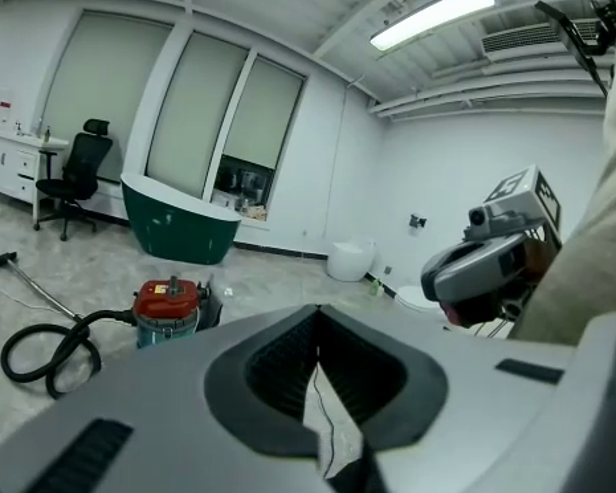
1. From the camera, how far is point <412, 143>?
roughly 7.8 ft
2. Which one is closer to the lens, the vacuum cleaner located at <167, 309> or point <310, 278>, in this image?
the vacuum cleaner located at <167, 309>
3. Checking: how far is point <268, 168> from my camera right now?
roughly 8.5 ft
4. Can you tell if point <335, 252> is more than 10 ft away from the camera? Write 1 for yes and 0 for no.
0
5. From where this photo was taken, how far away is point <286, 80>?
roughly 7.1 ft
6. What is the direct line distance between the vacuum cleaner located at <167, 309> and point <335, 252>?
roughly 6.8 ft
